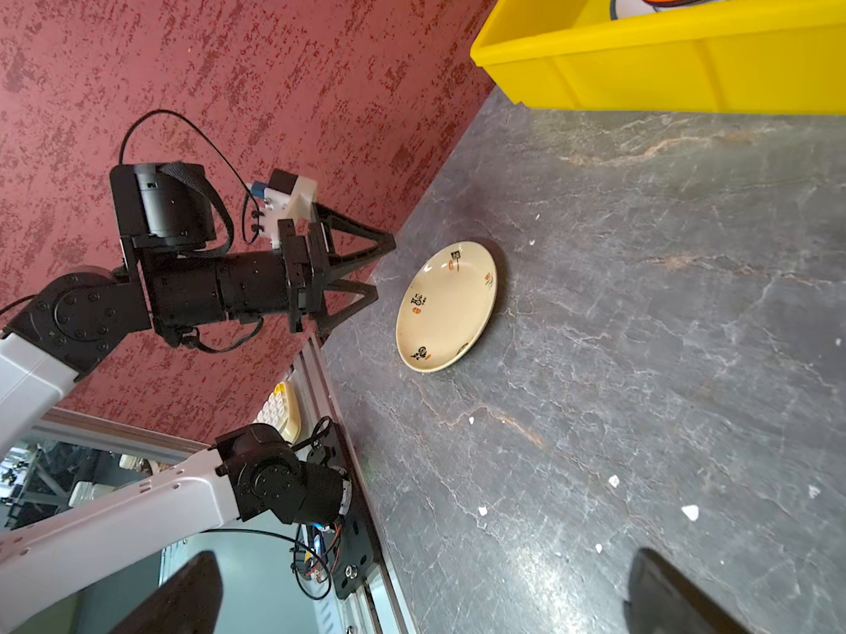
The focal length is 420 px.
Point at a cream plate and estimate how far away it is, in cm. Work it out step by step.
Position in the image: (446, 307)
Edge pixels: (411, 367), (482, 246)
Size in pixels = sqrt((482 - 411)^2 + (367 - 246)^2) = 140 px
Real size: about 15.1 cm
Depth = focal length * real size / size in pixels = 420 * 15.1 / 140 = 45.3 cm
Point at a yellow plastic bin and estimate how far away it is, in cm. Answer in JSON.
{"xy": [816, 50], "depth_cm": 23.9}
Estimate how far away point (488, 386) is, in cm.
40.4
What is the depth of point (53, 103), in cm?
46.6
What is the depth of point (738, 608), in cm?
22.4
